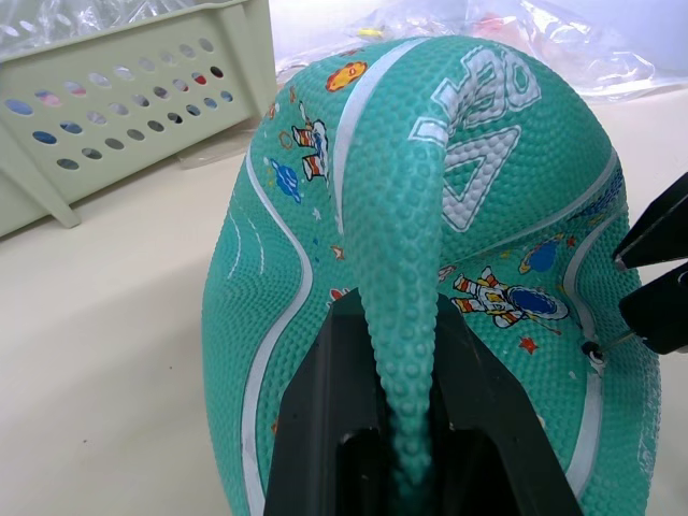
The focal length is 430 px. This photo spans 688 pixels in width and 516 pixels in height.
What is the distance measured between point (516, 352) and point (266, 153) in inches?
3.60

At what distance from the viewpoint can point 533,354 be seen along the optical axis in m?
0.108

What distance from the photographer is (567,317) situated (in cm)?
12.3

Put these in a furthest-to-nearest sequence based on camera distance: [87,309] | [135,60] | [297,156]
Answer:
[135,60] → [87,309] → [297,156]

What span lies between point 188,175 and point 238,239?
0.796 ft

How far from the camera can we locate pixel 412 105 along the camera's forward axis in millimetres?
68

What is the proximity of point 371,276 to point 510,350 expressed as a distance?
61 millimetres

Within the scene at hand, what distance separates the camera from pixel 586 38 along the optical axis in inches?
21.56

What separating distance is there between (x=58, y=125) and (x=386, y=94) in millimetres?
292

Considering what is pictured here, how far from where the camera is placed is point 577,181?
0.113 metres

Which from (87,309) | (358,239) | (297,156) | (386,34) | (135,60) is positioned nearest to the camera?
(358,239)

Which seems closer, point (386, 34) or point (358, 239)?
point (358, 239)

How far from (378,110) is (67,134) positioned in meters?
0.295

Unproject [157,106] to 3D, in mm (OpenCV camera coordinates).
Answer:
(-146, -118, 327)

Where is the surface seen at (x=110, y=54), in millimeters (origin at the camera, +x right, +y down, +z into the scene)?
(-162, -140, 288)

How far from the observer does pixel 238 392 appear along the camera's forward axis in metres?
0.102

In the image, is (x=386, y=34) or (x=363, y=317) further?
(x=386, y=34)

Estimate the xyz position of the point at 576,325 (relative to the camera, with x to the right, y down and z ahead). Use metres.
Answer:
(0.067, 0.019, 0.122)

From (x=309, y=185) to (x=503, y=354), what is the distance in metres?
0.069

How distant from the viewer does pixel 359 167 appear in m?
0.068

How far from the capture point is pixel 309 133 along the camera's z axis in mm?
110

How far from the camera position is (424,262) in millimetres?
61

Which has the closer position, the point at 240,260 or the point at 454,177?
the point at 454,177
